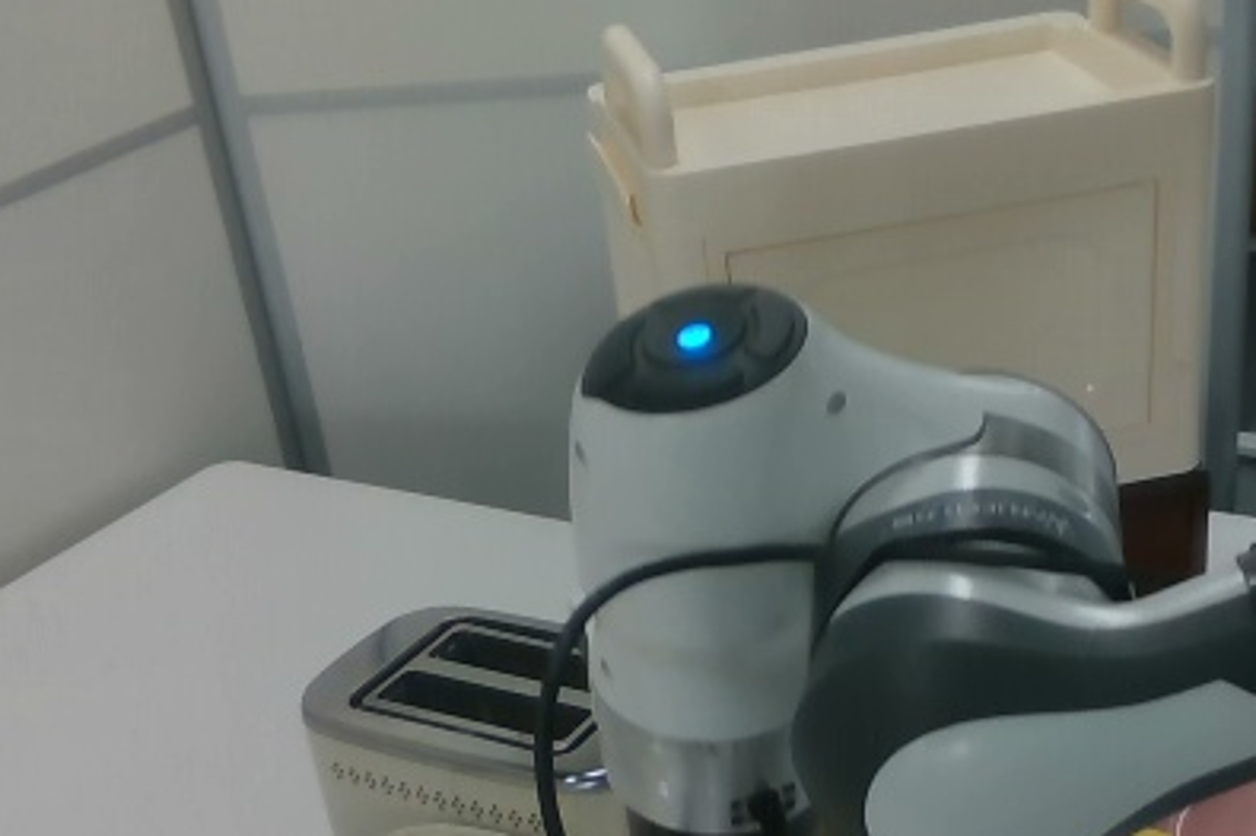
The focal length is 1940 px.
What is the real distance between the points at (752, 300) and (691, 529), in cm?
7.4
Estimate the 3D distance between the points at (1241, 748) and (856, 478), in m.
0.147
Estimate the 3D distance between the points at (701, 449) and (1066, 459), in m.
0.116
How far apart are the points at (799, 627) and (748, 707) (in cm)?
3.2
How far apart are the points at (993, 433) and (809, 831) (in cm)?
18.4
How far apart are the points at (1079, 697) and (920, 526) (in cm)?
8.0
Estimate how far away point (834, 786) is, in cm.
55.3
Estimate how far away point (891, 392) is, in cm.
59.0
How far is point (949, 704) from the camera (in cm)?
52.6
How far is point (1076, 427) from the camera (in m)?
0.616
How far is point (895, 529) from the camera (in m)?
0.576
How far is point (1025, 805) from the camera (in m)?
0.534
